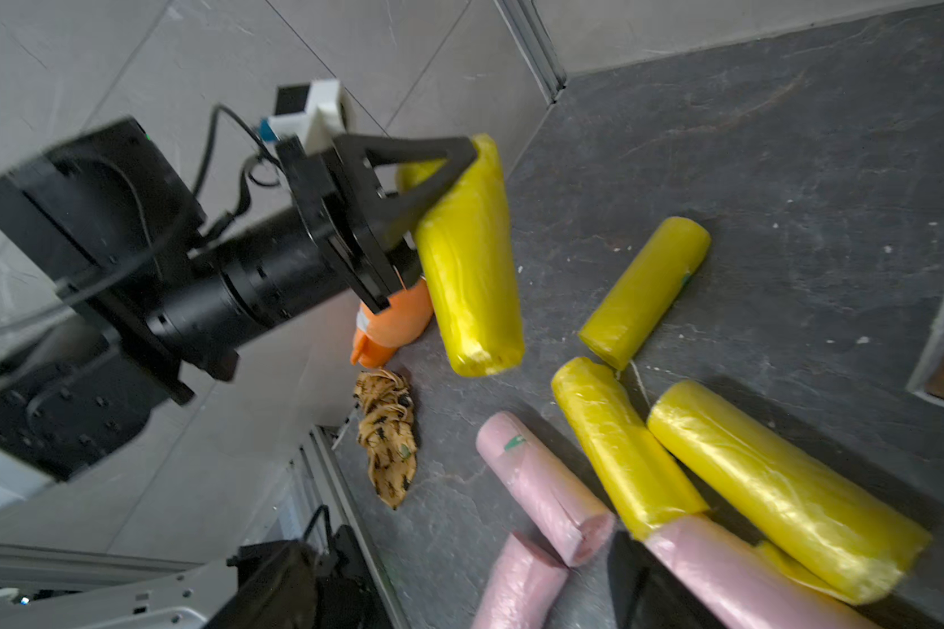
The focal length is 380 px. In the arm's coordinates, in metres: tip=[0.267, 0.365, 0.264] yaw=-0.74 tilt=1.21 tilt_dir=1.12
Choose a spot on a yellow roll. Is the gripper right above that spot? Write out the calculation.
Yellow roll: pixel (470, 264)
Where the gripper would land: (697, 617)
Offset right in the image ~ -0.019 m
Offset up in the image ~ 0.132 m
Image right, in the arm's axes = (cos(yaw), sin(yaw)) = (cos(-0.74), sin(-0.74)) = (0.738, -0.674)
Image up, in the arm's axes = (-sin(yaw), cos(yaw)) = (0.674, 0.738)
Move = offset right * image right + offset up * image up = -0.019 * (0.738, -0.674) + 0.132 * (0.674, 0.738) = (0.075, 0.110) m
Target = tip + move = (0.267, 0.365) + (0.075, 0.110) = (0.342, 0.475) m
Distance to move = sqrt(0.075**2 + 0.110**2) = 0.133 m
Lined up (within 0.02 m)? 0.133 >= 0.02, so no
